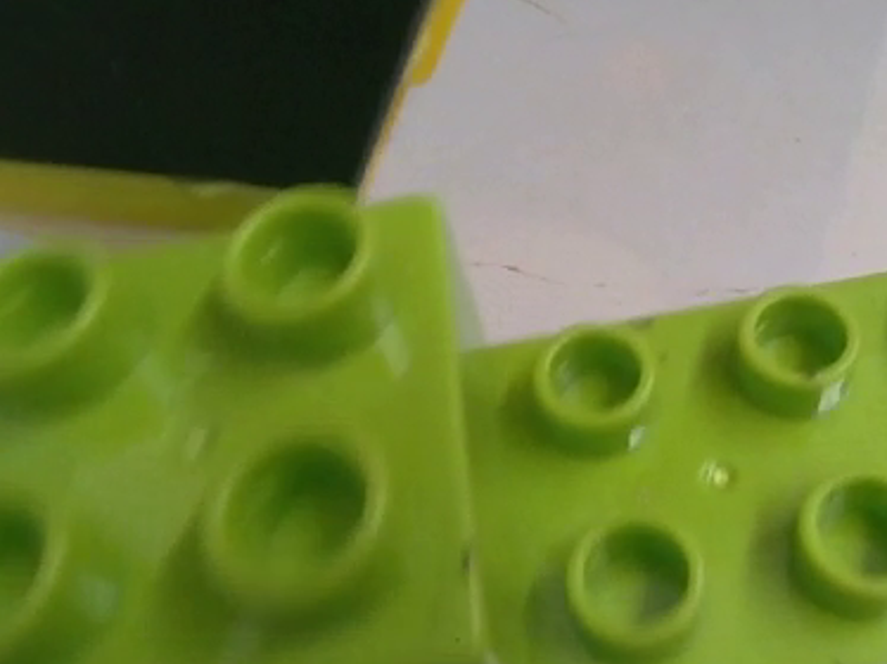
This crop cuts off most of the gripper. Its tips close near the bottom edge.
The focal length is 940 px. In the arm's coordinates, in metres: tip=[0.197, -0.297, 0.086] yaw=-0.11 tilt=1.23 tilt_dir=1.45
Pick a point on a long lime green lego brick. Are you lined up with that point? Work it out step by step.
Long lime green lego brick: at (802, 487)
Where the gripper would land if it went straight down: (600, 660)
Error right in the picture ≈ 0.014 m
Error up in the picture ≈ -0.003 m
Picture right, in the arm's axes = (cos(yaw), sin(yaw)) = (cos(-0.11), sin(-0.11)) = (0.994, -0.110)
Picture up, in the arm's axes = (-sin(yaw), cos(yaw)) = (0.110, 0.994)
Move = error right × picture right + error up × picture up = 0.014 × (0.994, -0.110) + (-0.003) × (0.110, 0.994) = (0.014, -0.005) m
New position = tip + move = (0.197, -0.297) + (0.014, -0.005) = (0.211, -0.302) m
Length of the move = √(0.014² + (-0.005)²) = 0.015 m
Lined up (within 0.02 m)? 0.015 < 0.02, so yes
